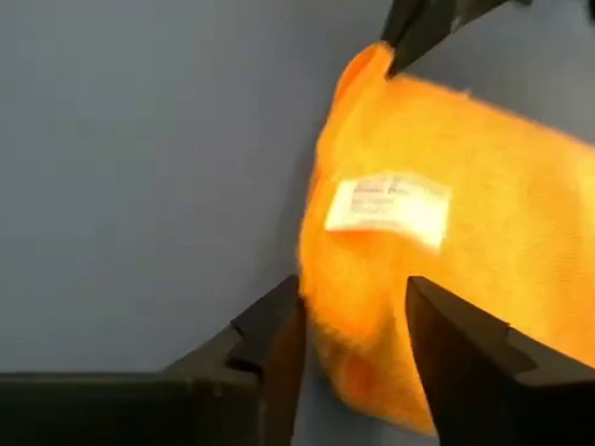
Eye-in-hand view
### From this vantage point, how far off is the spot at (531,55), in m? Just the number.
0.262

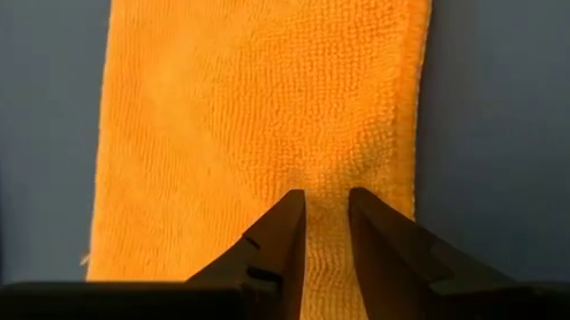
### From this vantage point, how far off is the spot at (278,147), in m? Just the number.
0.123

